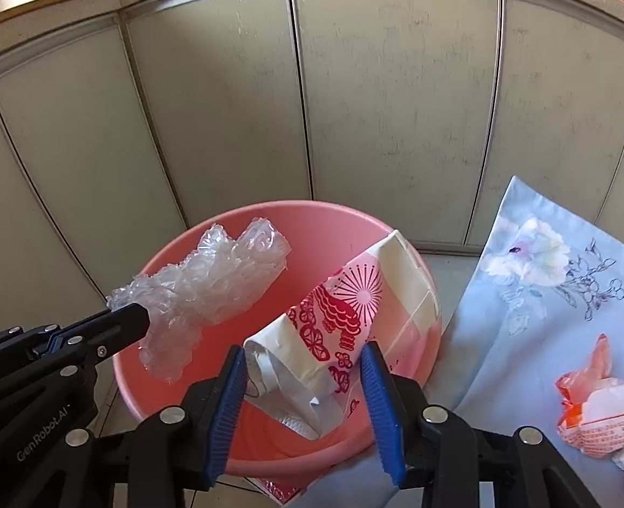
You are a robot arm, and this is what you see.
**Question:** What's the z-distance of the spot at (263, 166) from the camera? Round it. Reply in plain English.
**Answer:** From the viewpoint of this photo, the spot at (263, 166) is 76 centimeters away.

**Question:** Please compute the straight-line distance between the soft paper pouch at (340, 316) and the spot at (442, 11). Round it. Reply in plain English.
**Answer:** The spot at (442, 11) lies at a distance from the soft paper pouch at (340, 316) of about 62 centimeters.

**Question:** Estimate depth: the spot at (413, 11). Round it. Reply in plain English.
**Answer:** Along the camera's viewing axis, the spot at (413, 11) is 47 centimeters out.

